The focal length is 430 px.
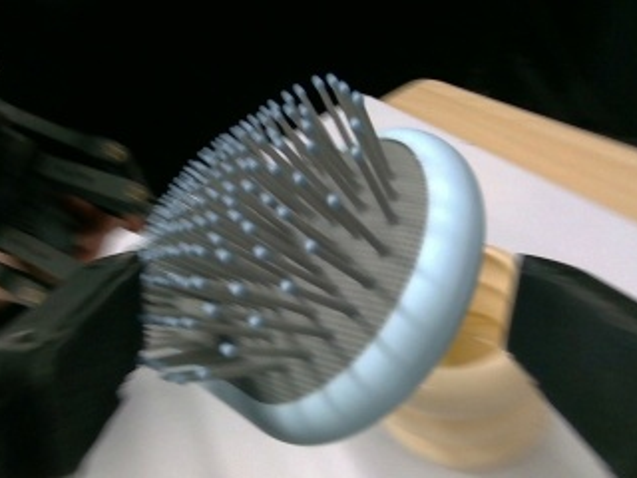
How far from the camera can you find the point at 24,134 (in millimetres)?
185

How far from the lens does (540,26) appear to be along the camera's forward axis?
1.301 metres

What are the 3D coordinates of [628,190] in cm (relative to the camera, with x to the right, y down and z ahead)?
(26.6, -4.2, 39.5)

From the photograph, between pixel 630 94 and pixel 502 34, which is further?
pixel 502 34

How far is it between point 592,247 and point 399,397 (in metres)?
0.312

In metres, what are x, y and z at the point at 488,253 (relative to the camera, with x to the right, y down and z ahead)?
(0.090, 0.008, 0.238)

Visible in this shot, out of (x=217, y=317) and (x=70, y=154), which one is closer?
(x=217, y=317)

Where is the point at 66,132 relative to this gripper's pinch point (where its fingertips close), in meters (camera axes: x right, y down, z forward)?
(-0.116, -0.056, 0.078)

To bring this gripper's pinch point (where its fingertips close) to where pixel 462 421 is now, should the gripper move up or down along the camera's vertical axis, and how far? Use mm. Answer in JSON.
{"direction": "down", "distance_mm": 79}

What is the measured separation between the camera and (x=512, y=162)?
1.518ft

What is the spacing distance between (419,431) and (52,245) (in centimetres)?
20.1

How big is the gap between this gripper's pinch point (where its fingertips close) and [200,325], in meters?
0.033

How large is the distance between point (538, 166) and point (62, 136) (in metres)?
0.424

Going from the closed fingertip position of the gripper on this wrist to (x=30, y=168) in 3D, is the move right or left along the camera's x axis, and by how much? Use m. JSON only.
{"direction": "left", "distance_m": 0.129}

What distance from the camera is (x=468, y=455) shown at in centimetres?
23.3

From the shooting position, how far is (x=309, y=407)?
0.302ft

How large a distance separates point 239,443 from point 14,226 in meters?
0.210

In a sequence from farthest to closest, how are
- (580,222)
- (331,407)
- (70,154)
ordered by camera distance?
(580,222) > (70,154) > (331,407)

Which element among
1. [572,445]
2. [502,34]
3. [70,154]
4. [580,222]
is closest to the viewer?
[70,154]

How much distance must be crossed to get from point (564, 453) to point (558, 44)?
1363mm

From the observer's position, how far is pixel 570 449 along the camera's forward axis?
25.0 centimetres

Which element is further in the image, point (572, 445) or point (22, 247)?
point (572, 445)

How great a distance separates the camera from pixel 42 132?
0.187 metres

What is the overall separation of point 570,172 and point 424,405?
0.326 m

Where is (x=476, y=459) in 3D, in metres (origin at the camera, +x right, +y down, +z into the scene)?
(0.084, 0.117, 0.237)

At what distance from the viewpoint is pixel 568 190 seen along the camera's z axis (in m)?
0.414

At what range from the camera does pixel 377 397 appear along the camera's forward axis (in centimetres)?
8.7
